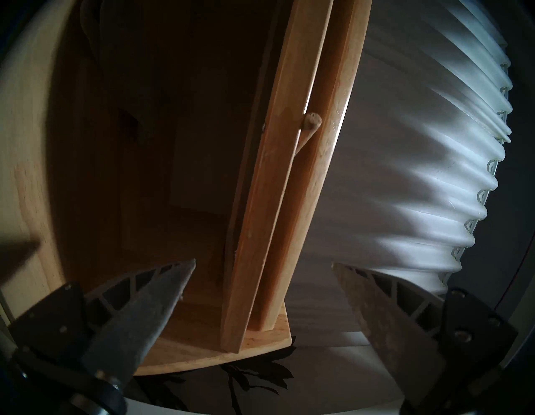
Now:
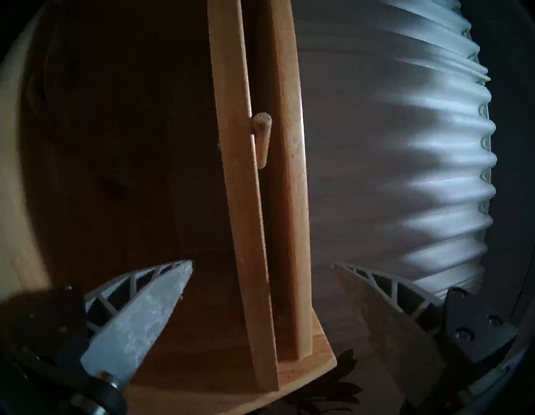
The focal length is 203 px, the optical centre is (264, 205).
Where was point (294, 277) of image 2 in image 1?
[282, 260]
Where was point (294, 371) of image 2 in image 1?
[254, 340]
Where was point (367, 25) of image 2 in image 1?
[416, 45]
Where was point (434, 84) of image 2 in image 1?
[456, 125]
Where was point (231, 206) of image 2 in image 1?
[257, 185]
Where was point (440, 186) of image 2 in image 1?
[425, 218]
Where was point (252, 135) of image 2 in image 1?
[299, 130]
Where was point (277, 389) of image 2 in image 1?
[236, 352]
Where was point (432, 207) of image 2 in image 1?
[411, 235]
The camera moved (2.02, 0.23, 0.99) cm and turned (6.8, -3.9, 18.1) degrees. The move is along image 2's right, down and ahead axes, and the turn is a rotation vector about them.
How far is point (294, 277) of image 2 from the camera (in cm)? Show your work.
In image 1: (282, 260)
Lens distortion: small
With the camera's turn undone = (282, 260) rotated by (-6.8, 3.9, -18.1) degrees = (318, 276)
Parallax in x = 318 - 294 = 24 px
Pixels from centre = 318 - 264 = 54 px
Depth = (focal length * move right - pixels from centre * move ahead) / parallax = (203 * 2.02 - 54 * 0.99) / 24 = (410.06 - 53.46) / 24 = 356.6 / 24 = 14.9 cm
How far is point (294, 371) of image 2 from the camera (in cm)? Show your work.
In image 1: (254, 340)
Lens distortion: too large to triangulate
Depth ≈ 15.6 cm
